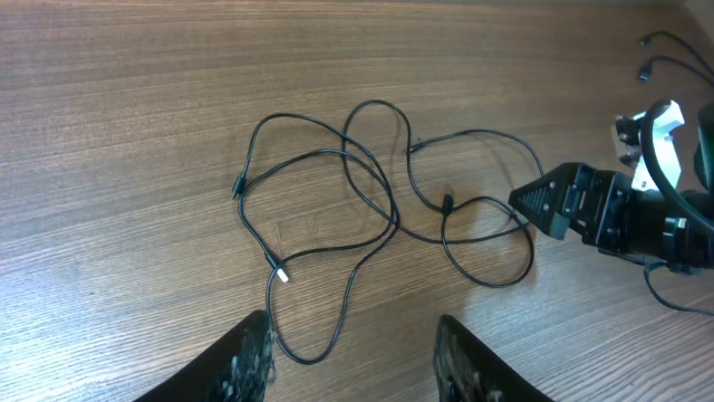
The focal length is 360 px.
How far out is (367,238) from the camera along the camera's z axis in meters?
0.371

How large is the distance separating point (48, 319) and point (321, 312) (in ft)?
0.693

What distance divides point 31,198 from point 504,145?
0.501m

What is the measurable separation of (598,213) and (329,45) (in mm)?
345

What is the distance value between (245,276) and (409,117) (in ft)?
0.867

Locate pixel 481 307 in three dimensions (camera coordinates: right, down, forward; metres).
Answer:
(0.131, 0.112, 0.381)

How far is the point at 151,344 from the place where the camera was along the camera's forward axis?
285 millimetres

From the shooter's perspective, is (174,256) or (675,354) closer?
(174,256)

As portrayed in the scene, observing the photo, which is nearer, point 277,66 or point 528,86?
point 277,66

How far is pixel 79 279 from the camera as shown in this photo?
0.941ft

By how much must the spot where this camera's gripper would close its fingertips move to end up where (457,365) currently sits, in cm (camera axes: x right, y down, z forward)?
(2.2, 0.0, -2.1)

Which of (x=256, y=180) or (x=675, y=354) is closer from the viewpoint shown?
(x=256, y=180)

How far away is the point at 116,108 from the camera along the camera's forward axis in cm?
34.3

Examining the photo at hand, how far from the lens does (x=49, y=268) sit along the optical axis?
0.930ft

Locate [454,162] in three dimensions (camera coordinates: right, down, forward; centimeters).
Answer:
(11.8, -4.8, 43.9)

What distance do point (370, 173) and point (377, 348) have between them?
0.179m

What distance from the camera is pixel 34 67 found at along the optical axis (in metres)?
0.335

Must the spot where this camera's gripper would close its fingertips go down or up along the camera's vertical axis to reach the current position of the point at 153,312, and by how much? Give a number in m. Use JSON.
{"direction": "down", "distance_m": 0.056}

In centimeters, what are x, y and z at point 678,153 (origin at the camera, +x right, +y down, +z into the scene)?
(51.7, -7.8, 57.6)

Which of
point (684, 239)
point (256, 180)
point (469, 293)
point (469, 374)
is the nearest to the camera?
point (469, 374)

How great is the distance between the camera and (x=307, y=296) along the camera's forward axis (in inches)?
13.14

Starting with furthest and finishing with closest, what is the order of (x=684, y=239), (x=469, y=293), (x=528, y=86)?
(x=528, y=86) → (x=469, y=293) → (x=684, y=239)

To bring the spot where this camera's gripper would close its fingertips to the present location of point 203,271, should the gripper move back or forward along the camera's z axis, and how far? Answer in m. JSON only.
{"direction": "forward", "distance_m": 0.220}

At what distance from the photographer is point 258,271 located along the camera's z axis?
12.95 inches

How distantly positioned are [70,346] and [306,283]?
18.5cm

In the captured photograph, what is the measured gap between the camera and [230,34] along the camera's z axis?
41.1 centimetres

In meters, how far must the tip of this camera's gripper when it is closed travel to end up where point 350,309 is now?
0.255
